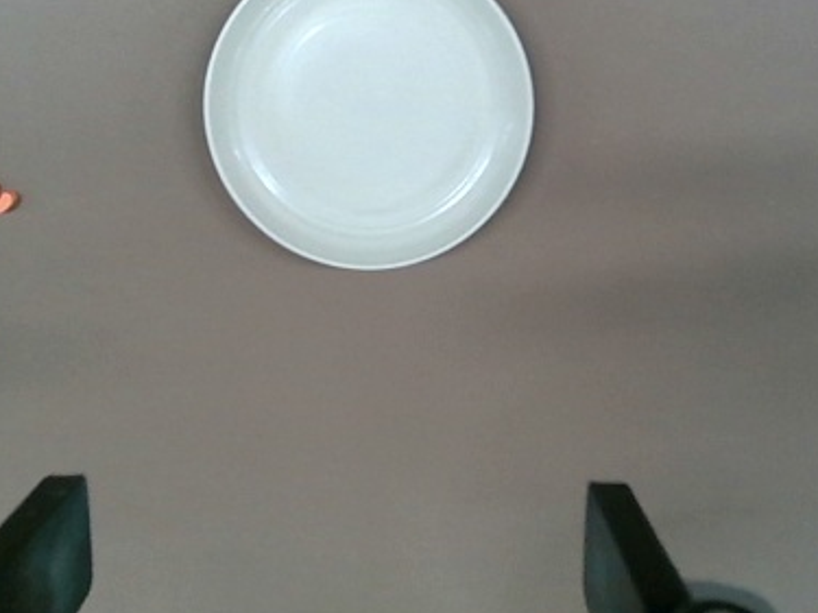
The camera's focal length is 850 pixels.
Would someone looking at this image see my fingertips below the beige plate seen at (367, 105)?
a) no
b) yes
b) yes

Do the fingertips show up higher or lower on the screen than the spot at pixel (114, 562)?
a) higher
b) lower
a) higher

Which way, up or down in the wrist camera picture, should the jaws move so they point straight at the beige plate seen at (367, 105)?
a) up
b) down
a) up

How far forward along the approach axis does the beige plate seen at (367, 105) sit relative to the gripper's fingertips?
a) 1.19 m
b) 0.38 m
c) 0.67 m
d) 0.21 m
b) 0.38 m

